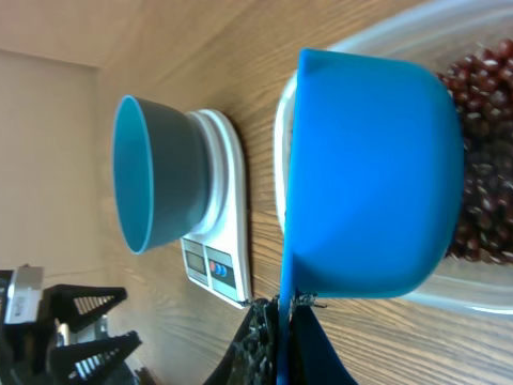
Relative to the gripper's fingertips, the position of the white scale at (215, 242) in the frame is higher.
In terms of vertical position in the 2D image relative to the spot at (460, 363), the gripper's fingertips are further up.
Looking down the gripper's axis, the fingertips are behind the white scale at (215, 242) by 26 centimetres.
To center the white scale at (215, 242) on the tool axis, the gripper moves 9 centimetres to the left and 15 centimetres down.
